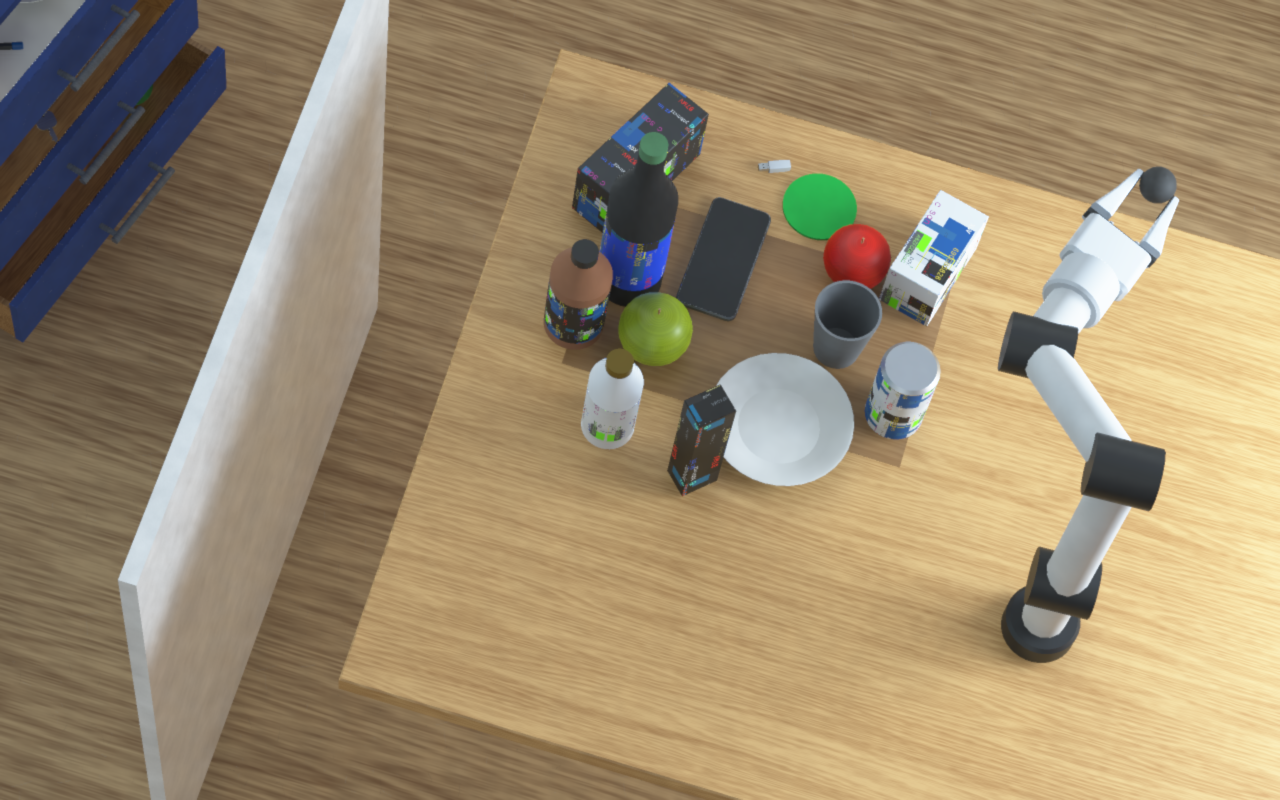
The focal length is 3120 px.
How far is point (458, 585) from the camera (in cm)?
339.1
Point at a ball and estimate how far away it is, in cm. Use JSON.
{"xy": [1158, 185], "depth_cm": 333.0}
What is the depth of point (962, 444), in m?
3.522
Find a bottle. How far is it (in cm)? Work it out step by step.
Location: (612, 400)
Endpoints: (586, 393), (638, 404)
Size in the image = √((638 - 586)² + (404 - 393)²) = 53 px
Actual size ≈ 5.7 cm
Distance from the camera = focal length · actual size / size in the image = 3120 · 5.7 / 53 = 335.5 cm
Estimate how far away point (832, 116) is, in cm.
465.7
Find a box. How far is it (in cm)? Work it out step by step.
Location: (701, 440)
Endpoints: (676, 433), (726, 446)
Size in the image = √((726 - 676)² + (446 - 433)²) = 52 px
Actual size ≈ 5.7 cm
Distance from the camera = focal length · actual size / size in the image = 3120 · 5.7 / 52 = 342.0 cm
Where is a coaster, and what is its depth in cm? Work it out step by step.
Location: (818, 206)
Endpoints: (800, 177), (835, 231)
Size in the image = √((835 - 800)² + (231 - 177)²) = 64 px
Actual size ≈ 7.8 cm
Distance from the camera = focal length · actual size / size in the image = 3120 · 7.8 / 64 = 380.2 cm
